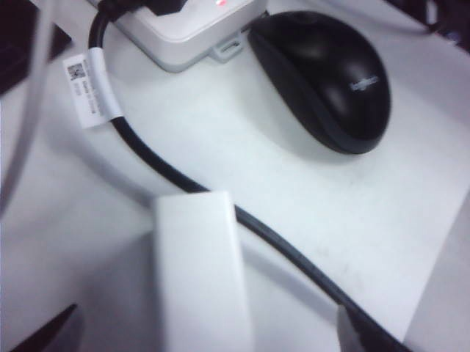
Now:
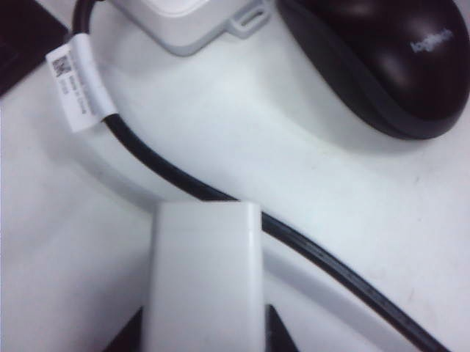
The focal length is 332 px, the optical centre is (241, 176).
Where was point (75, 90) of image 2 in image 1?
[87, 93]
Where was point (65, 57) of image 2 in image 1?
[80, 65]
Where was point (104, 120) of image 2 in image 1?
[111, 121]
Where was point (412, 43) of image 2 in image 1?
[351, 84]
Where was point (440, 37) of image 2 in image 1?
[371, 81]
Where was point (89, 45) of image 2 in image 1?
[102, 57]
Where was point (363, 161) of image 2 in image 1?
[314, 168]
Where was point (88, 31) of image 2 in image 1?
[102, 46]
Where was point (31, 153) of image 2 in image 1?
[36, 144]
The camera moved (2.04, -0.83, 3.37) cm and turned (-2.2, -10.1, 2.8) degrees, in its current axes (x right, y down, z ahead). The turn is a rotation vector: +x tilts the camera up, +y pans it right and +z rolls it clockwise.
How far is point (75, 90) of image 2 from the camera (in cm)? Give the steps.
In image 1: (87, 93)
Lens distortion: small
Without the rotation = (87, 93) rotated by (2.2, 10.1, -2.8) degrees = (148, 91)
Disparity in x = 148 − 75 = 73 px
Pixels from centre = 148 − 241 = -93 px
Depth = (focal length × move right − pixels from centre × move ahead) / disparity = (332 × 2.04 − (-93) × 3.37) / 73 = (677.28 − (-313.41)) / 73 = 990.69 / 73 = 13.6 cm
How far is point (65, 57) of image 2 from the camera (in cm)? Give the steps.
In image 1: (80, 65)
Lens distortion: small
Without the rotation = (80, 65) rotated by (2.2, 10.1, -2.8) degrees = (141, 65)
Disparity in x = 141 − 65 = 76 px
Pixels from centre = 141 − 241 = -100 px
Depth = (focal length × move right − pixels from centre × move ahead) / disparity = (332 × 2.04 − (-100) × 3.37) / 76 = (677.28 − (-337)) / 76 = 1014.28 / 76 = 13.3 cm
